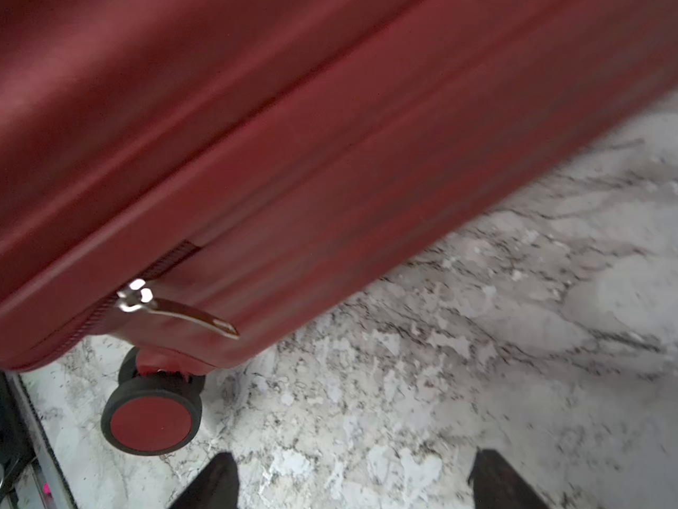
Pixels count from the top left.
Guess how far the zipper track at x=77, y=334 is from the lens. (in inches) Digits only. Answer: 4.8
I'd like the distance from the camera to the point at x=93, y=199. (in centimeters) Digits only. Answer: 9.4
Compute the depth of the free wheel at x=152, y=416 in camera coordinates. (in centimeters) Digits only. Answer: 19.2
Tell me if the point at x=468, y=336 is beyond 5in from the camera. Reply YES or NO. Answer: YES
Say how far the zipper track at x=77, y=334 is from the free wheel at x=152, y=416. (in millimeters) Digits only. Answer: 91
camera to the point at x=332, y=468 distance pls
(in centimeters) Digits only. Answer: 21.1
